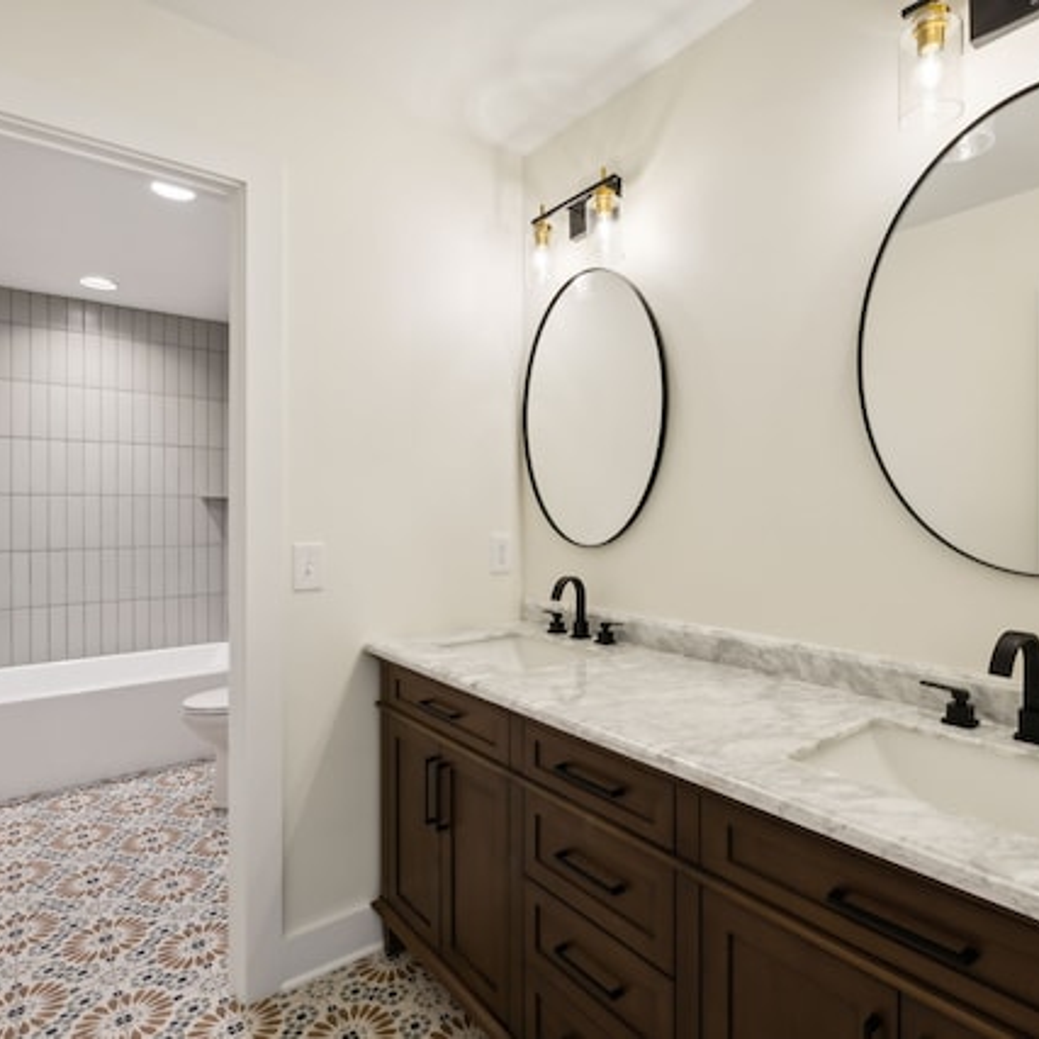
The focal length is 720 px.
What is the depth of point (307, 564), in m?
1.952
